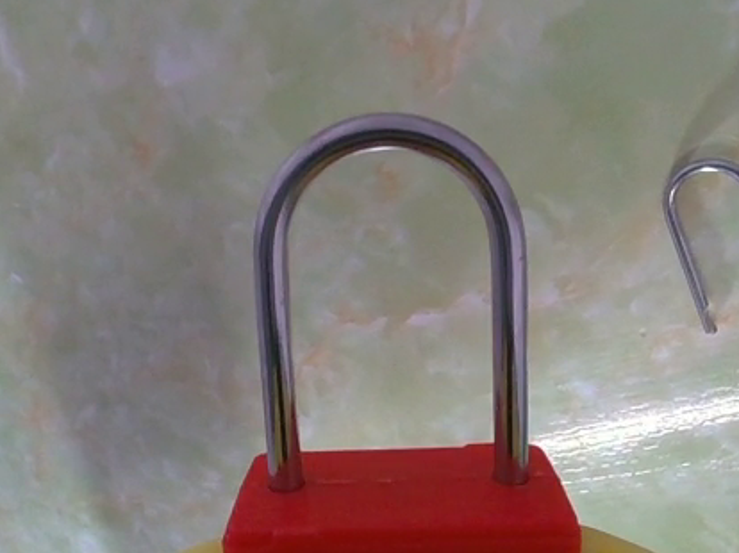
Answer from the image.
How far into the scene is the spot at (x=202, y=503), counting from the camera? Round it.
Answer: About 39 centimetres.
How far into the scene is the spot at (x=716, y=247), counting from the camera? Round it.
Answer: About 22 centimetres.
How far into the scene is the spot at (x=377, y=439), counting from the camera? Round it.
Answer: About 32 centimetres.
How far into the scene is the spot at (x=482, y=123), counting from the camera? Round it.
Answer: About 25 centimetres.
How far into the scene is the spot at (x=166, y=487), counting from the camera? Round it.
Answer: About 40 centimetres.
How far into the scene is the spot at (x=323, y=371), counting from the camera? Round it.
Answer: About 32 centimetres.
